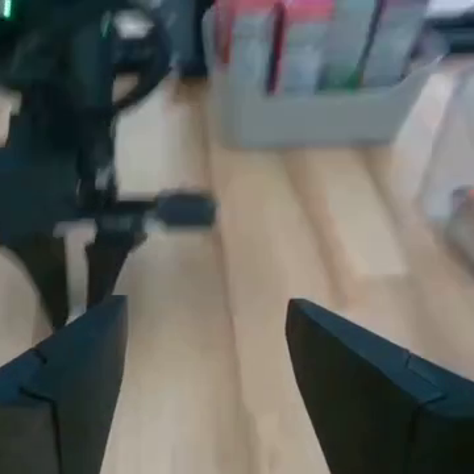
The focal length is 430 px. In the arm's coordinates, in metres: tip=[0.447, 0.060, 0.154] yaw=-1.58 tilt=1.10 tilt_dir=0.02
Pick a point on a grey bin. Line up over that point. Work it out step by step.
Grey bin: at (329, 119)
Spot straight below the gripper: below the picture
Gap right in the picture: about 0.120 m
Gap up in the picture: about 0.282 m
Picture right, in the arm's axes = (cos(yaw), sin(yaw)) = (cos(-1.58), sin(-1.58)) = (-0.009, -1.000)
Picture up, in the arm's axes = (-sin(yaw), cos(yaw)) = (1.000, -0.009)
Move = gap right * picture right + gap up * picture up = 0.120 * (-0.009, -1.000) + 0.282 * (1.000, -0.009) = (0.281, -0.123) m
New position = tip + move = (0.447, 0.060) + (0.281, -0.123) = (0.728, -0.063) m
Length of the move = sqrt(0.281^2 + (-0.123)^2) = 0.307 m
Lined up before moving (within 0.02 m)? 0.307 >= 0.02, so no
